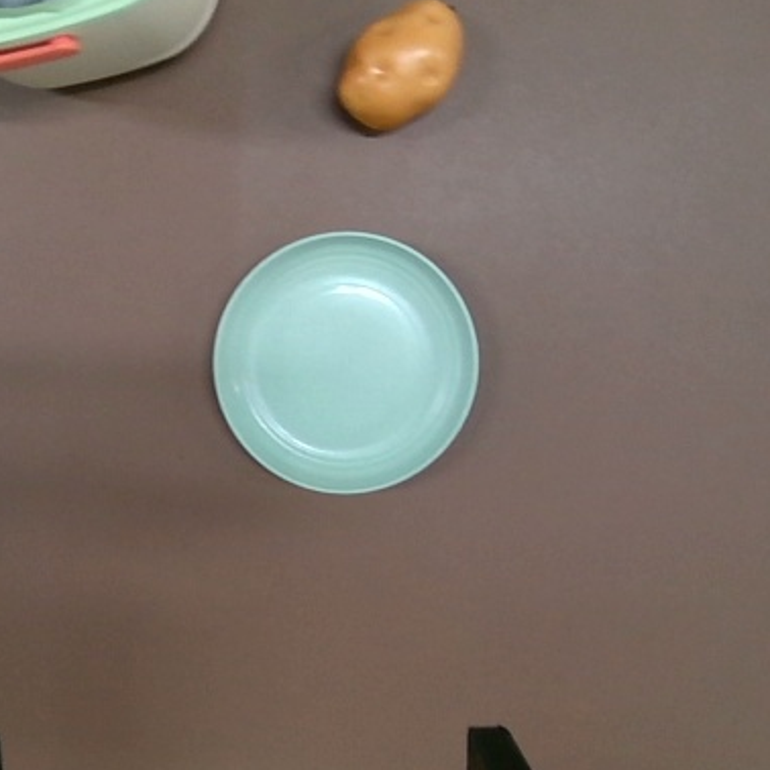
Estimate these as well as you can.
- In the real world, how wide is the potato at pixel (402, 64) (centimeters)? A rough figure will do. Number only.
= 9
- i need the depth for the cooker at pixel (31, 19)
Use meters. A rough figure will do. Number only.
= 0.43
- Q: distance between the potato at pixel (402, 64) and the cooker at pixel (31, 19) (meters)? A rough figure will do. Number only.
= 0.23
